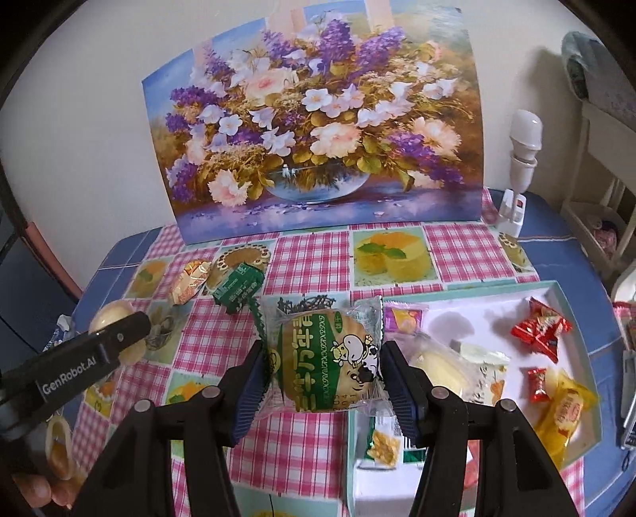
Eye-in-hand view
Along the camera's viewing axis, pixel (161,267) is 45.0 cm out.
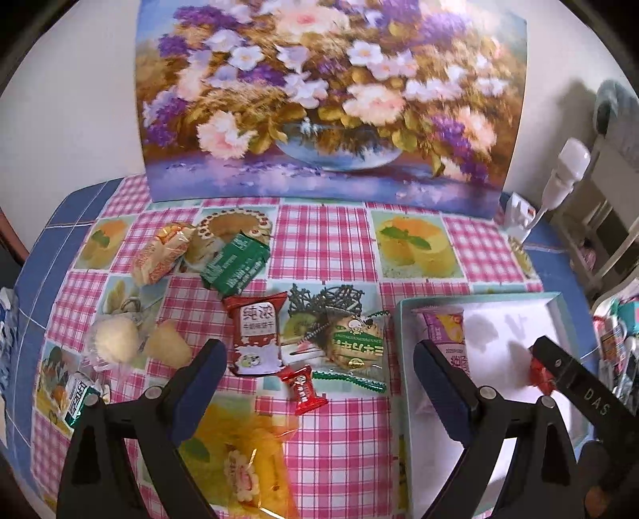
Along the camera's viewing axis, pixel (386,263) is 28.5 cm out.
